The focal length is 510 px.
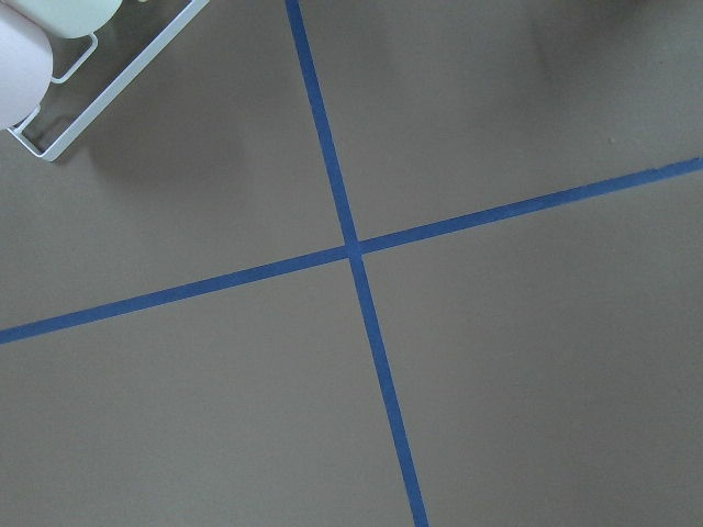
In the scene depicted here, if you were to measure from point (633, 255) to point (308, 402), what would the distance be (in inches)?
10.68

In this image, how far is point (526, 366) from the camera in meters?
0.387

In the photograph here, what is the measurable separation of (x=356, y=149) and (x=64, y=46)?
23.7 cm

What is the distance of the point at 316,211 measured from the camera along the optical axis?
1.285ft

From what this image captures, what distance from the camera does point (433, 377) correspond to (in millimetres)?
388

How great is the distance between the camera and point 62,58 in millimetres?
389

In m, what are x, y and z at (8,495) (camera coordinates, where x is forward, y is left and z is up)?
(0.390, 0.265, -0.177)

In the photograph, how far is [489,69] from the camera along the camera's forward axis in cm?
39.2

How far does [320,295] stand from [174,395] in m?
0.135

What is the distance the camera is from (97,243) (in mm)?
393

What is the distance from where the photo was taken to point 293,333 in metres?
0.390

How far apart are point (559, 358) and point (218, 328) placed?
0.261 metres

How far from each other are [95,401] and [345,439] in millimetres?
194

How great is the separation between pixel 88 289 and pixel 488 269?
1.006 feet

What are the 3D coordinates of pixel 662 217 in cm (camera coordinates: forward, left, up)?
(38.8, -23.7, 3.7)

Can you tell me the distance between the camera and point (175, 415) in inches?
15.34

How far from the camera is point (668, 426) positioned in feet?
1.265

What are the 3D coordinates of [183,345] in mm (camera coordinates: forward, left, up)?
(391, 128, -60)
